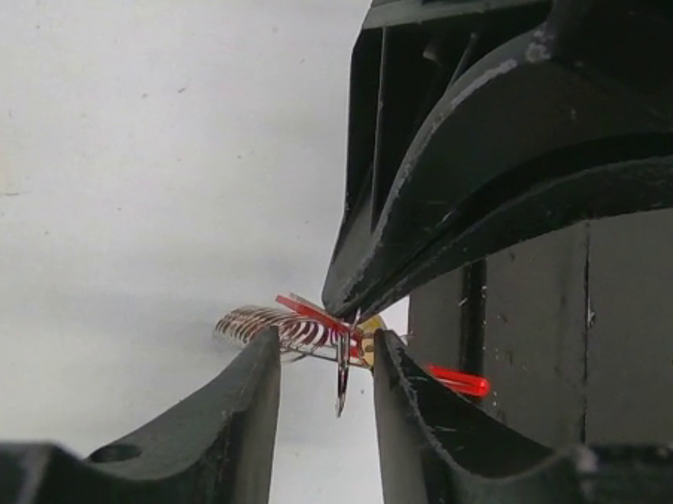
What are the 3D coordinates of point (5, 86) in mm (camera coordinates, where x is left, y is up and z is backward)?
(184, 92, -322)

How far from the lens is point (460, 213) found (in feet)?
0.41

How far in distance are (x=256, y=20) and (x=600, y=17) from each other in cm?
30.3

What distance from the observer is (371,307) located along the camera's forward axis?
6.32 inches

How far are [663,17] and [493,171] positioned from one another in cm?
4.2

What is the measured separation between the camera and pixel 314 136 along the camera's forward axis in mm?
334

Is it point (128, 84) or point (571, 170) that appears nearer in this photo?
point (571, 170)

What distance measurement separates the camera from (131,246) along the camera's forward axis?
0.32 metres

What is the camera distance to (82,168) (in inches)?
12.61

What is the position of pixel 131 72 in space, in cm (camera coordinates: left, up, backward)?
(11.6, 10.2, -33.0)

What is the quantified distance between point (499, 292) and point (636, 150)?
249mm

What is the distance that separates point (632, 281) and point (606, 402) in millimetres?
71

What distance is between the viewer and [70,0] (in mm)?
332

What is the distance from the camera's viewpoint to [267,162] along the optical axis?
330mm

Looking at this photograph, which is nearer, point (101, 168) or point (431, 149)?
point (431, 149)

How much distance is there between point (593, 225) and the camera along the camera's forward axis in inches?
13.32
